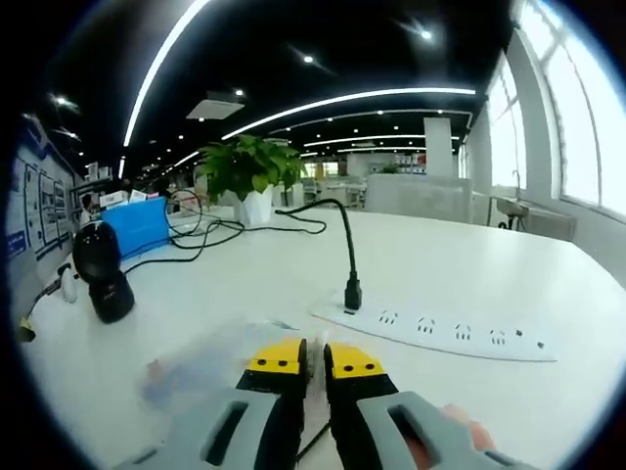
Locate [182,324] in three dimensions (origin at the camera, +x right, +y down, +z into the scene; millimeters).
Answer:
(-168, 97, 189)

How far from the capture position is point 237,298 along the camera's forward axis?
0.824 ft

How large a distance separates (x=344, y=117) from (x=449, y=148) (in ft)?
8.49

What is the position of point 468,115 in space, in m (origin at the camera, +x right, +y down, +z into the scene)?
(3.320, -2.953, 3.272)

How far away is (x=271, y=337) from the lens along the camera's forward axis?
0.18m

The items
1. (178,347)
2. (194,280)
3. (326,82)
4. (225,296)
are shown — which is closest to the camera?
(178,347)

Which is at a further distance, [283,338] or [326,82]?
[326,82]

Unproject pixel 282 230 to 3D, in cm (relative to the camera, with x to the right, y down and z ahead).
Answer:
(-11.9, -3.3, 57.3)

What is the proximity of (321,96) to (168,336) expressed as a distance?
4.33m

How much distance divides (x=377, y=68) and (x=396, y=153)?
2.81 metres

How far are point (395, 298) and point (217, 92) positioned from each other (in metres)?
4.13

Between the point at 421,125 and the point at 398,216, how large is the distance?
537.6cm

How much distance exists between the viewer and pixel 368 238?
0.47 m

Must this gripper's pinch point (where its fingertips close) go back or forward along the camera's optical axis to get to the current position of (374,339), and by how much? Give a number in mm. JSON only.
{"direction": "forward", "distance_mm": 49}

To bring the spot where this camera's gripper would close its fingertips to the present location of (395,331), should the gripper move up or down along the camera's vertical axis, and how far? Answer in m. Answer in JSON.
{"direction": "down", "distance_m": 0.032}

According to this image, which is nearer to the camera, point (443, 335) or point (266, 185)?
point (443, 335)

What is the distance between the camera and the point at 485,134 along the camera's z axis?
2770 mm

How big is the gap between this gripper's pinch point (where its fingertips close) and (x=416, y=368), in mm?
80

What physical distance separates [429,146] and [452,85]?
178.1 cm

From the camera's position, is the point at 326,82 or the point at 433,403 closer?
the point at 433,403

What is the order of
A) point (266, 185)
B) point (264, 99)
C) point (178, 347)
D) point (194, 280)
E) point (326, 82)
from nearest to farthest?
point (178, 347) → point (194, 280) → point (266, 185) → point (326, 82) → point (264, 99)

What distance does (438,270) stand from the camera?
295 mm

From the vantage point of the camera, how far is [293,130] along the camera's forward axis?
508.0cm

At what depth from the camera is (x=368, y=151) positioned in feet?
16.47

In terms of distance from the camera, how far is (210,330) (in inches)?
7.34

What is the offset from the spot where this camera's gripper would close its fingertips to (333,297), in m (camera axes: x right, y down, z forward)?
(-0.001, 0.013, 0.124)

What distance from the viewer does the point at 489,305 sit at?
190 mm
